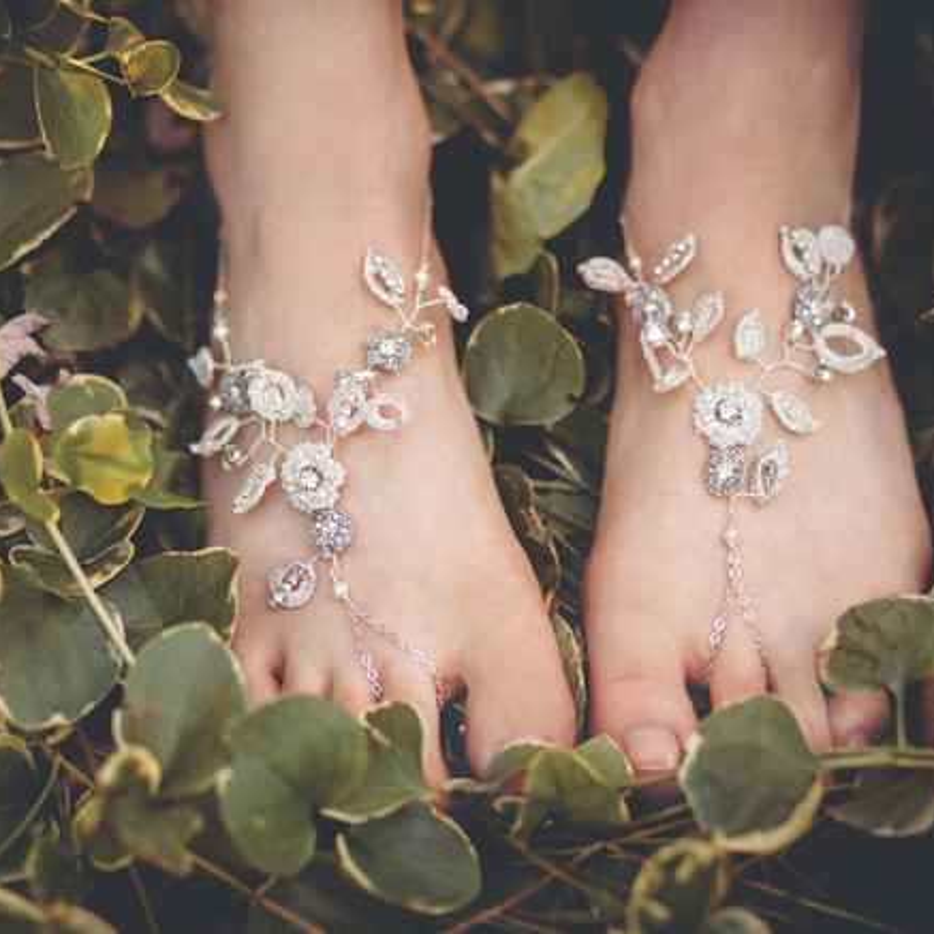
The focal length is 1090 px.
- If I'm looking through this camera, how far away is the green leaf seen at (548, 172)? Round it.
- 38 cm
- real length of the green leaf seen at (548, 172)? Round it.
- 8 cm
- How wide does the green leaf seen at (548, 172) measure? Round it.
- 3 cm
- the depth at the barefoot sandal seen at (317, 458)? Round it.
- 34 cm
